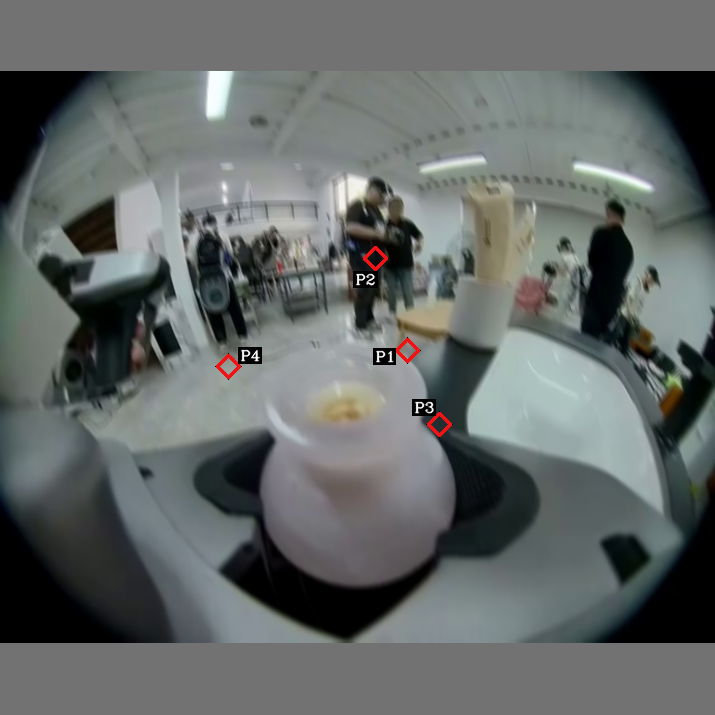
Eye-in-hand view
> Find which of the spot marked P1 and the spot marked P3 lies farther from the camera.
spot marked P1
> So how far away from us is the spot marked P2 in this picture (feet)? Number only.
5.3
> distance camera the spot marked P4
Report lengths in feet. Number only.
5.3
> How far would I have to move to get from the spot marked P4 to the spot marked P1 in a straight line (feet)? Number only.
6.4
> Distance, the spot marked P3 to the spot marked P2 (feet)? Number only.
5.9
